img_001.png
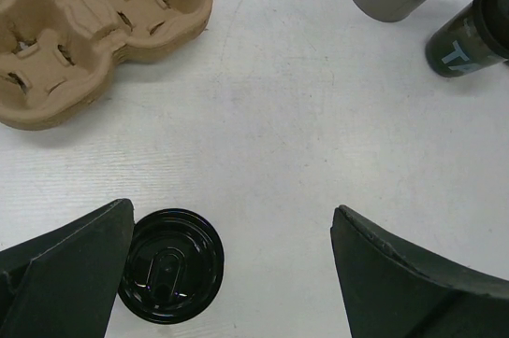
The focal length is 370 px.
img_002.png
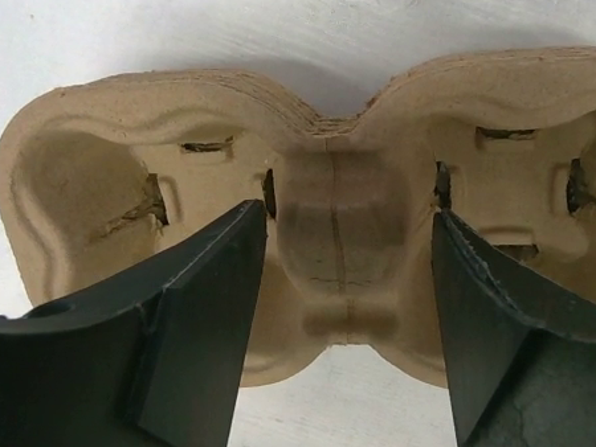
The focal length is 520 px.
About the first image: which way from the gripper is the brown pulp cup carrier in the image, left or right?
left
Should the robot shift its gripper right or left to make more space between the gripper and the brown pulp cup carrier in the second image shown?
left
